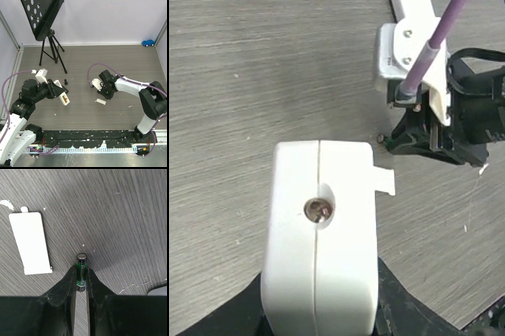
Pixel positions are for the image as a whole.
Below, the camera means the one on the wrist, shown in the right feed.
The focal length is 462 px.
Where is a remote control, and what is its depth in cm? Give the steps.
Location: (320, 268)
Edges: (260, 275), (377, 288)
Span in the image = √((377 - 260)² + (288 - 275)²) = 118 px
Real span ≈ 2.1 cm
Distance = focal length · real span / span in the image = 462 · 2.1 / 118 = 8.2 cm
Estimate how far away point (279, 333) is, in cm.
9.1
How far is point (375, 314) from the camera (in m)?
0.086
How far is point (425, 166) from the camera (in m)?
0.507
